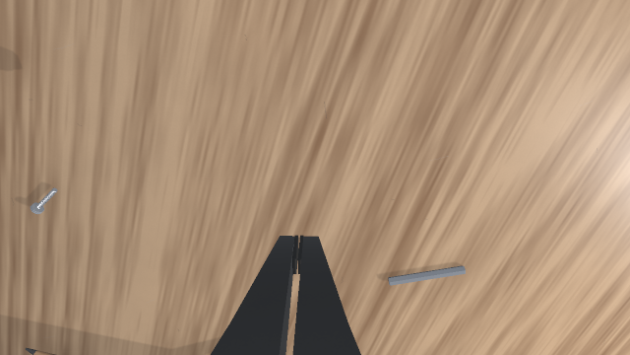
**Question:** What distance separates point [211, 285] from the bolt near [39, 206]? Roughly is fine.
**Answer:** 12 cm or so.

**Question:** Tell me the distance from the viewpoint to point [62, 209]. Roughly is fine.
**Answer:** It's about 26 cm away.

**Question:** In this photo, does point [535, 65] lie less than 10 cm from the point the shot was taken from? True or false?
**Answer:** False.

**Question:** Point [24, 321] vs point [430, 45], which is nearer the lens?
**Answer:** The closer one is point [430, 45].

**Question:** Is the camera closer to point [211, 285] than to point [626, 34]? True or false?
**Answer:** False.

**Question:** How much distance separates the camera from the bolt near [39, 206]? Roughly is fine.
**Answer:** About 25 cm.

